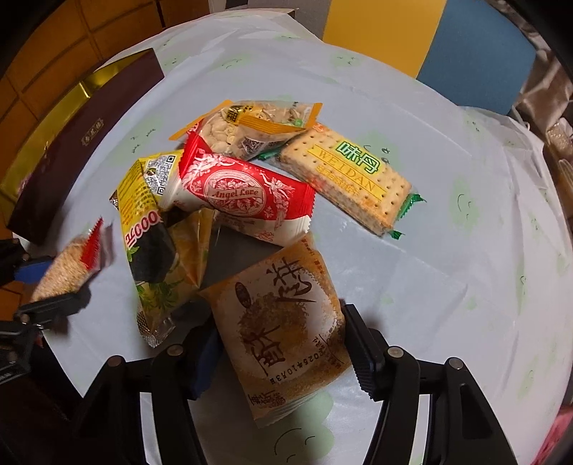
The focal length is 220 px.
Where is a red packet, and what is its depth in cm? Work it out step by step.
Pixel: (267, 205)
Edge pixels: (229, 227), (255, 165)
Apparent size = √((255 - 229)² + (227 - 165)²) = 67 px
Actual size ≈ 3.9 cm
Distance = focal length × actual size / apparent size = 220 × 3.9 / 67 = 12.8 cm
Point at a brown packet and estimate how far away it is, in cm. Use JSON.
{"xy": [279, 318], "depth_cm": 9.6}
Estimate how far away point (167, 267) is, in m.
0.10
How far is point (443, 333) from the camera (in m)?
0.12
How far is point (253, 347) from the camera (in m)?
0.09
